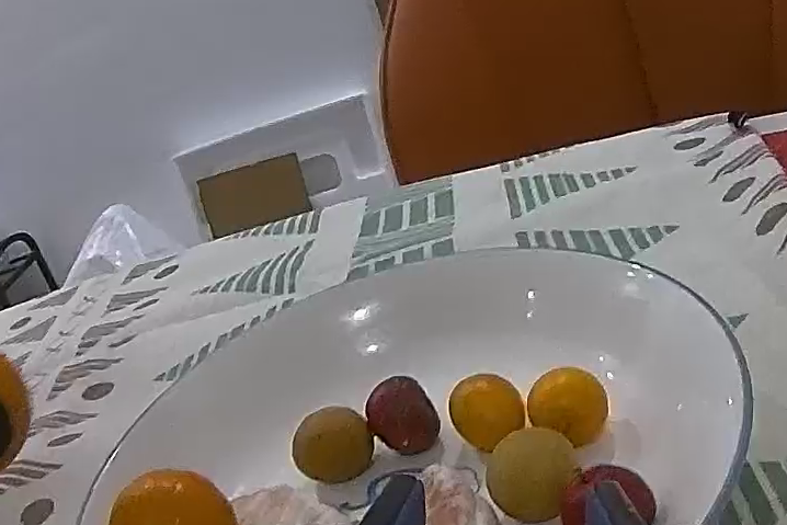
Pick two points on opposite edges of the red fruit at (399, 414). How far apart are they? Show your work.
Actual size ≈ 2.6 cm
Edge pixels: (380, 384), (424, 451)
Size in the image = √((424 - 380)² + (451 - 384)²) = 80 px
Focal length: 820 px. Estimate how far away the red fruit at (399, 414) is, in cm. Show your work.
Distance from the camera = focal length × actual size / size in the image = 820 × 2.6 / 80 = 26.6 cm
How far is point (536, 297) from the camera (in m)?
0.290
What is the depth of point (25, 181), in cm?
173.2
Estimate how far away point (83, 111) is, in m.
1.662
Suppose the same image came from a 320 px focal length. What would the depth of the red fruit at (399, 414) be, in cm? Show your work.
Distance from the camera = focal length × actual size / size in the image = 320 × 2.6 / 80 = 10.4 cm
